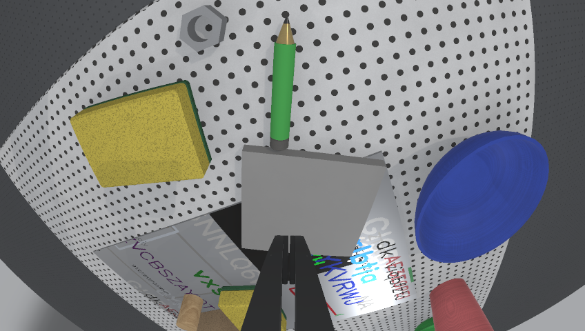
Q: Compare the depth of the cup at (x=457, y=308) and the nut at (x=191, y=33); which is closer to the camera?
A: The nut
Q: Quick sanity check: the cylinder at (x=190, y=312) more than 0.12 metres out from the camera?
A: Yes
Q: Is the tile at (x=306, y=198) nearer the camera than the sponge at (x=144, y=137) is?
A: No
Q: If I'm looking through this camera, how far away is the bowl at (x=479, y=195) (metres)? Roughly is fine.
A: Roughly 0.22 metres
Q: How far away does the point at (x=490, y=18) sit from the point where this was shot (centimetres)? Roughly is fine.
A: Roughly 14 centimetres
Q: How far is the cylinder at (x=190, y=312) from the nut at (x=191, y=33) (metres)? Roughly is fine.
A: Roughly 0.32 metres
